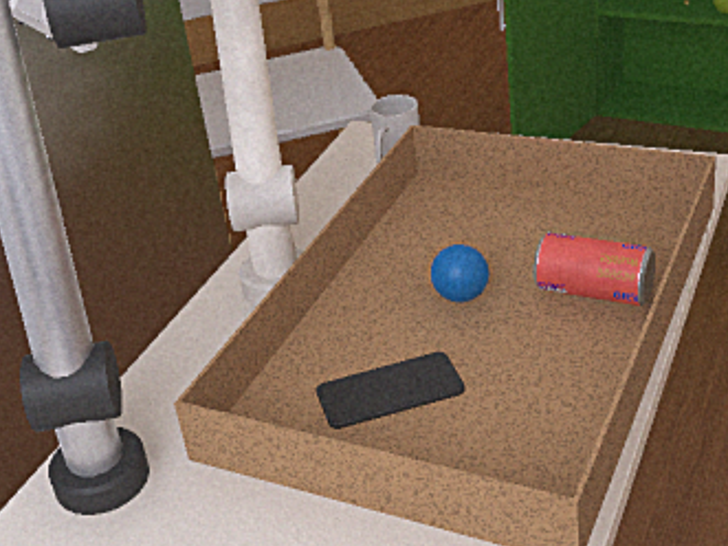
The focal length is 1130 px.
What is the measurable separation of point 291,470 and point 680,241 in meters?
0.49

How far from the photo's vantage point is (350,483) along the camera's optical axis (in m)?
1.05

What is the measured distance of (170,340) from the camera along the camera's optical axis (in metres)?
1.32

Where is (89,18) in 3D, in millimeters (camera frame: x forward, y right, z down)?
(972, -242, -224)

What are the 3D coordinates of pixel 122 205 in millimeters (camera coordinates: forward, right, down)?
(1700, -370, -103)

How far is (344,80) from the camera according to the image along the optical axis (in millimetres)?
2651

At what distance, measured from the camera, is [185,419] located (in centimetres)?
111.0

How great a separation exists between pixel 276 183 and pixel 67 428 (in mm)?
375

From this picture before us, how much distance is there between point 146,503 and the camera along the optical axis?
1103mm

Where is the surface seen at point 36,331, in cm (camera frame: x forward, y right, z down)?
(101.4, -29.8, 5.3)

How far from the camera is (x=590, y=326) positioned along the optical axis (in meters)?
1.25

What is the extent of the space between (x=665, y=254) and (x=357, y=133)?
545 millimetres

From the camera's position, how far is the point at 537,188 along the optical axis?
1502mm

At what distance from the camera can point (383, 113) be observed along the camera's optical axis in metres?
1.59

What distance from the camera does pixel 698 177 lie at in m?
1.40
